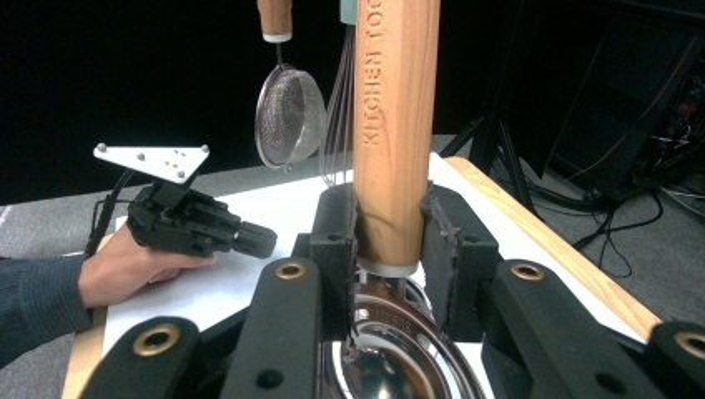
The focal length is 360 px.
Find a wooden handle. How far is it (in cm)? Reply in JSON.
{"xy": [398, 22], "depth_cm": 8.6}
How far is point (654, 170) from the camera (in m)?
1.47
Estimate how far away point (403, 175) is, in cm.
9.4
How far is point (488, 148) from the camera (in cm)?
152.4
